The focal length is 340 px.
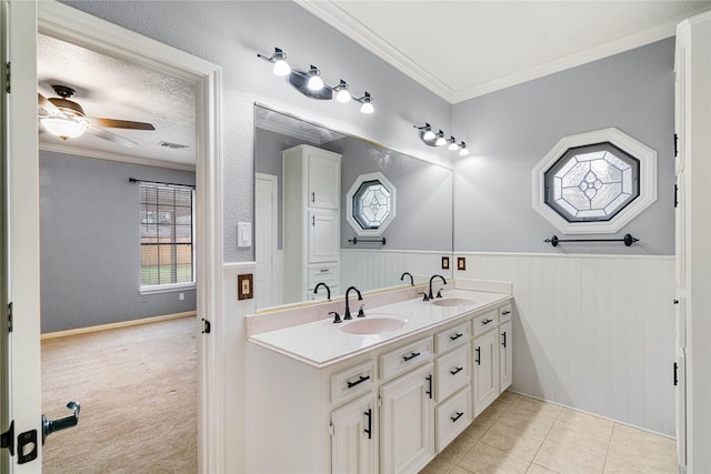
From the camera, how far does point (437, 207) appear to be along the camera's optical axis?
3111 mm

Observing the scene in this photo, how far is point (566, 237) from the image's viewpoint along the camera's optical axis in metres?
2.65

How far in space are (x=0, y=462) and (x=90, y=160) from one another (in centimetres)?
541

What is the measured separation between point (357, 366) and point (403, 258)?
56.2 inches

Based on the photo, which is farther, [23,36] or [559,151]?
[559,151]

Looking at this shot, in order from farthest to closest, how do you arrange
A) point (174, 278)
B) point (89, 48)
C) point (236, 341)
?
point (174, 278) > point (236, 341) > point (89, 48)

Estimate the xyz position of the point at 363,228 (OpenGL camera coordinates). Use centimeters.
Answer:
(6, 7, -249)

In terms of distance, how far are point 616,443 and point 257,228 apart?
2.63m

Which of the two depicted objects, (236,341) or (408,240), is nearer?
(236,341)

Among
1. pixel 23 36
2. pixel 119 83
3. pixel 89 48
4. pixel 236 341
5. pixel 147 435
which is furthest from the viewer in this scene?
pixel 119 83

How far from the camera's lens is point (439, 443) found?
1875 millimetres

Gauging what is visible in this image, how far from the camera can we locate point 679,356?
1753 millimetres

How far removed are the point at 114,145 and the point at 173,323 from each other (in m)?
2.77

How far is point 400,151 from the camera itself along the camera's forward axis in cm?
272

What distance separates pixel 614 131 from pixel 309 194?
7.35 feet

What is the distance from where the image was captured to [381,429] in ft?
5.07

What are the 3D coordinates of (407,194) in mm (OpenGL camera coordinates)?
(435, 355, -2850)

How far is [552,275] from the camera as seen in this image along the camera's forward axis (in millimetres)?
2709

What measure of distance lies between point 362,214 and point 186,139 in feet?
10.2

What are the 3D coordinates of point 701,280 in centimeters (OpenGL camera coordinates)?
(143, -18, -140)

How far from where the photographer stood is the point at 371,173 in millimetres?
2520

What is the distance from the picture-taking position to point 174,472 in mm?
1937

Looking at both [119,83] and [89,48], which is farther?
[119,83]
